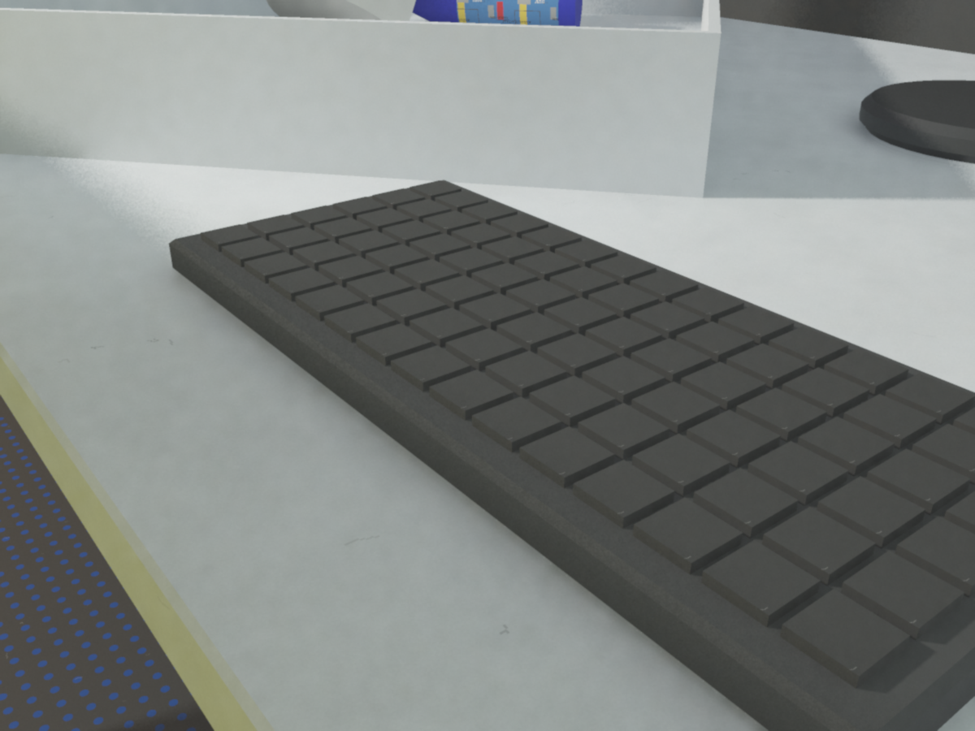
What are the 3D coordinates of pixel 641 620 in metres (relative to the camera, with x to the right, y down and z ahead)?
(0.031, 0.052, 0.194)

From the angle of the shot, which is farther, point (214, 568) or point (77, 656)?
point (77, 656)

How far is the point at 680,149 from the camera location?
447 millimetres

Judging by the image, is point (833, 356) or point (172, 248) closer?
point (833, 356)

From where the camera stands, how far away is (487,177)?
18.58 inches

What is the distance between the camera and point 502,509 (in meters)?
0.23

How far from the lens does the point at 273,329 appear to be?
0.31 metres

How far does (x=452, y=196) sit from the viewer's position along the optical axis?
40.1 cm

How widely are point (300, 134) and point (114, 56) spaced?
10.2 centimetres

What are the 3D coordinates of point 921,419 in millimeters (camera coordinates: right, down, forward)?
(110, 14, 241)

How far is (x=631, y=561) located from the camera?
0.20m

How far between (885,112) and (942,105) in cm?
3.8

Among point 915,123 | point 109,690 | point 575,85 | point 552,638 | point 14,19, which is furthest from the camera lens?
point 109,690

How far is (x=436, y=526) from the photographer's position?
0.752ft

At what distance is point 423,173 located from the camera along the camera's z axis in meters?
0.48

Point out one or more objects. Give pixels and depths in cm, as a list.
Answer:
- keyboard (647,441): 23.3 cm

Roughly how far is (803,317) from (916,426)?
0.338 ft

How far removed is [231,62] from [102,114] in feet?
0.27
